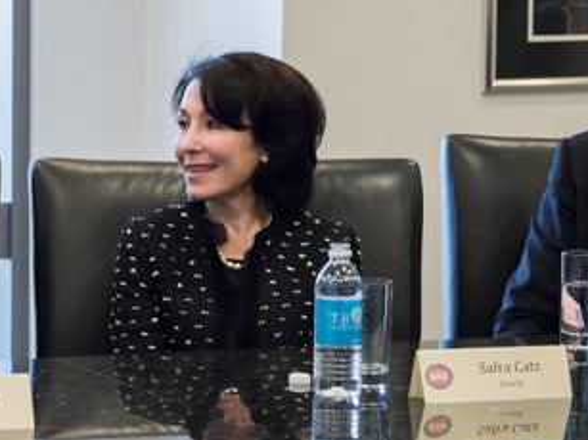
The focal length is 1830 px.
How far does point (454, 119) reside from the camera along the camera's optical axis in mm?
4594

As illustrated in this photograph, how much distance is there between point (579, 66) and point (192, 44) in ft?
3.24

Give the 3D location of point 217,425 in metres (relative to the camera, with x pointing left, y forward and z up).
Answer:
(0.09, 2.22, -0.25)

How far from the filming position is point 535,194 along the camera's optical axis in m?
3.59

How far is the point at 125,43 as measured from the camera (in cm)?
491

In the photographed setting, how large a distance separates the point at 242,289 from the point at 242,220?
17 centimetres

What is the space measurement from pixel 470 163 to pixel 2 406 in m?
1.56

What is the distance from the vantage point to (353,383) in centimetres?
244

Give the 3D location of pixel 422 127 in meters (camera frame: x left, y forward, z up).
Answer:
(-0.32, 4.56, 0.23)

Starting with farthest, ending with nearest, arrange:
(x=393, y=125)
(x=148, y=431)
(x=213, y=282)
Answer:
(x=393, y=125)
(x=213, y=282)
(x=148, y=431)

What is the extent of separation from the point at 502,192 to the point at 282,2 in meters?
1.04

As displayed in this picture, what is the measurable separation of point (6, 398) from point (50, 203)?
3.47 ft

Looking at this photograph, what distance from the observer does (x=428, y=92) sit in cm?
456

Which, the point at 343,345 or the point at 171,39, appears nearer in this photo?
the point at 343,345

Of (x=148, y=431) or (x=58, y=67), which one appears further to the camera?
(x=58, y=67)

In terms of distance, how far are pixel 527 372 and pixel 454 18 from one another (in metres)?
2.19

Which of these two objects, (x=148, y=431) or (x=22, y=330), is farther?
(x=22, y=330)

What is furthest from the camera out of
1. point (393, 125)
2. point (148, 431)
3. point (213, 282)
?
point (393, 125)

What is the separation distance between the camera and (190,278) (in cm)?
312

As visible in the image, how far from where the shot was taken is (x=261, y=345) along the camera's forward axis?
3092 millimetres

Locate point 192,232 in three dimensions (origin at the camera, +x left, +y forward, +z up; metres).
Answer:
(0.18, 3.18, -0.02)

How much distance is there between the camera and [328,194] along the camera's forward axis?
133 inches

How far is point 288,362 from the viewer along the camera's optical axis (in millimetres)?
2710
